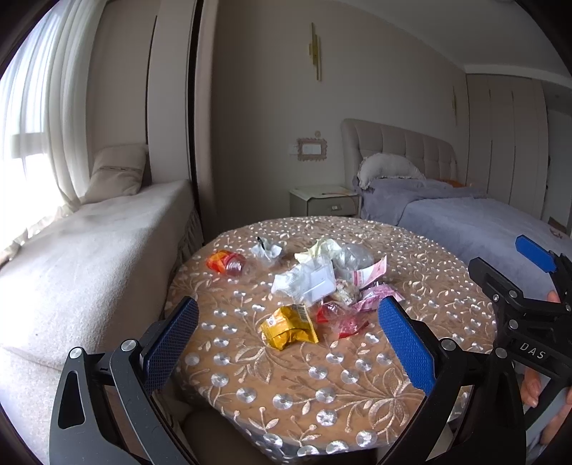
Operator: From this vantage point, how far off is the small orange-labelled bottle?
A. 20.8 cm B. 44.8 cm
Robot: B
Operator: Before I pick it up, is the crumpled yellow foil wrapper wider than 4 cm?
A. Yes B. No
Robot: A
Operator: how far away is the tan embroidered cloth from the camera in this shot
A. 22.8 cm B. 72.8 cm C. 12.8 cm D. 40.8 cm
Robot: A
